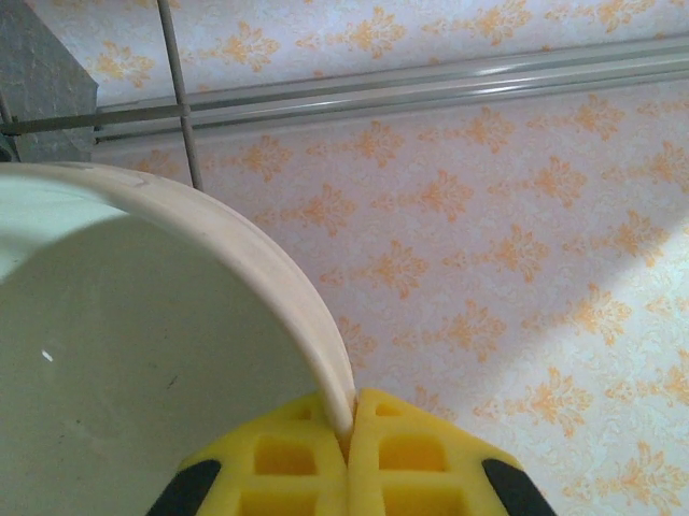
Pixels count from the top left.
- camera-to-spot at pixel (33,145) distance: 32.1 centimeters
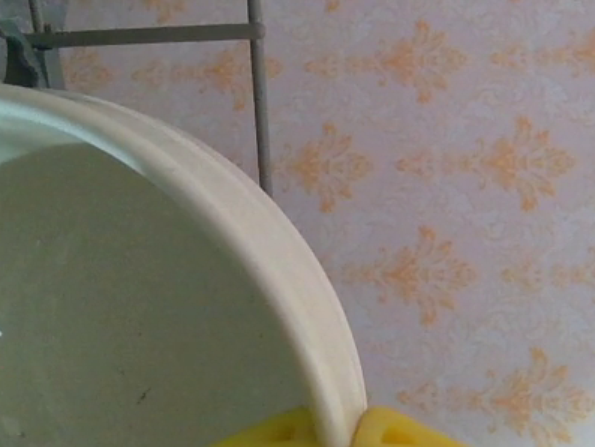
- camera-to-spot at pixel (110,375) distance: 13.4 centimeters
